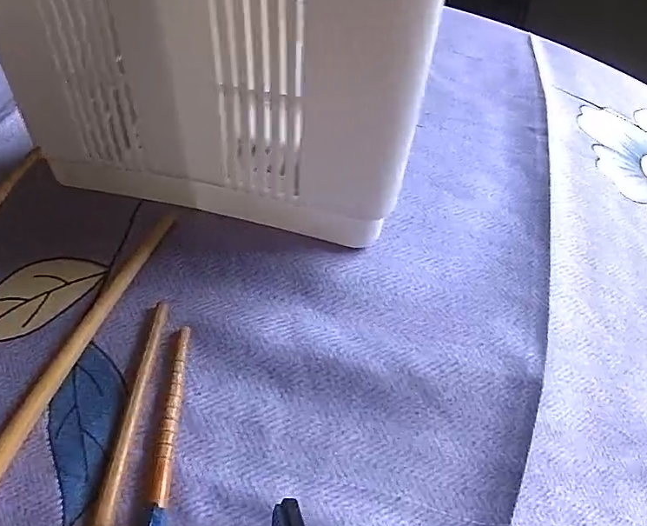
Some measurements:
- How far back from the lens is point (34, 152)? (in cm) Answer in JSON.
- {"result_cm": 21.0}
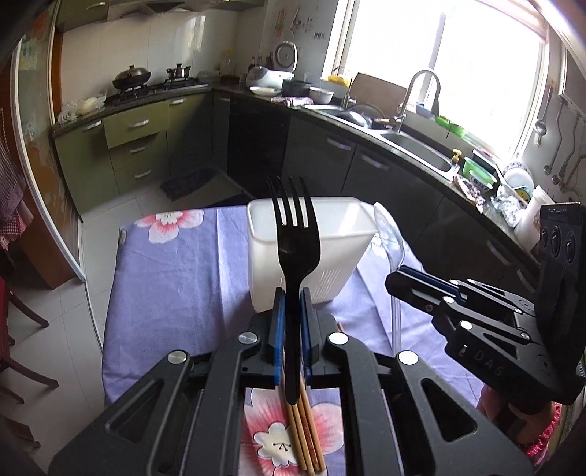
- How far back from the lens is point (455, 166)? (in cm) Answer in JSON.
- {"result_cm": 86.4}
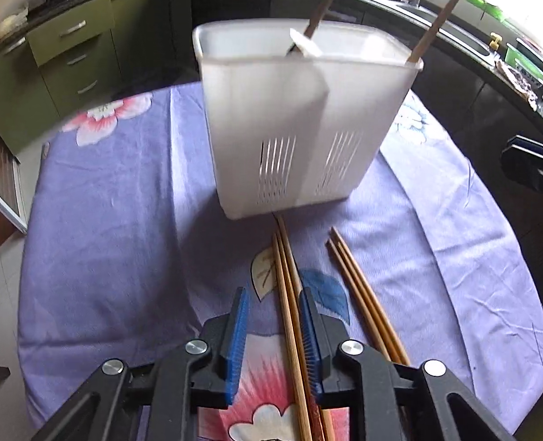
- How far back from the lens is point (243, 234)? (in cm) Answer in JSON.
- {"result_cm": 24.3}
